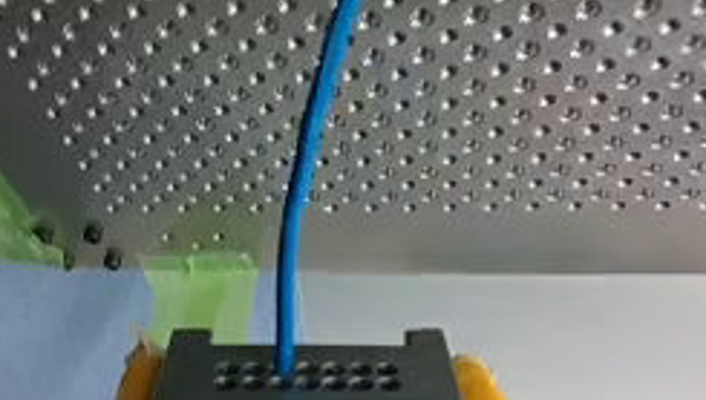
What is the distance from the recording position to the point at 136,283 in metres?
0.68

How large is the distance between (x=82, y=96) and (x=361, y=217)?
154mm

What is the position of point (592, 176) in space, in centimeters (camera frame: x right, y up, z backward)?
(11.1, 1.0, -41.5)

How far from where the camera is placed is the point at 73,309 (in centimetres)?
68.3

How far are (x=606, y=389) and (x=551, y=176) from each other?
1.508 feet

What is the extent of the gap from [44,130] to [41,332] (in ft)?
1.09

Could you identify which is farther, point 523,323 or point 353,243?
point 523,323

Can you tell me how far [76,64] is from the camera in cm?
36.9

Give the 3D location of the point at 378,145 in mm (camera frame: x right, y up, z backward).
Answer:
(12, 25, -408)

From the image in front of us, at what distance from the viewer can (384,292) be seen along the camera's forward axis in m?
0.71

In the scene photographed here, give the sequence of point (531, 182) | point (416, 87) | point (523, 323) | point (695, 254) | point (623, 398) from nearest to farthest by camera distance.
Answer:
1. point (416, 87)
2. point (531, 182)
3. point (695, 254)
4. point (523, 323)
5. point (623, 398)

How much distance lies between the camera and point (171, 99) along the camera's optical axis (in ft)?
1.26

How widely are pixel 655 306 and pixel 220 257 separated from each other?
455 millimetres

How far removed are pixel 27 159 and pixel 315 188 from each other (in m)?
0.15

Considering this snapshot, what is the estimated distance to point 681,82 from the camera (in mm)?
362

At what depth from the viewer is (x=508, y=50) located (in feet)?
1.14

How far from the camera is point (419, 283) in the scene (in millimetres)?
721

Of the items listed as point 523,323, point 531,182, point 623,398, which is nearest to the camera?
point 531,182

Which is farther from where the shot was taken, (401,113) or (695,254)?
(695,254)

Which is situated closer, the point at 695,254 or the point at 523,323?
the point at 695,254

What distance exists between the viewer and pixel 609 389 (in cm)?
81.3

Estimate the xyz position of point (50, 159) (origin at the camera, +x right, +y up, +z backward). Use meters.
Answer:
(-0.151, 0.020, -0.428)

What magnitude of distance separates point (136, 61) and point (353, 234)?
157mm
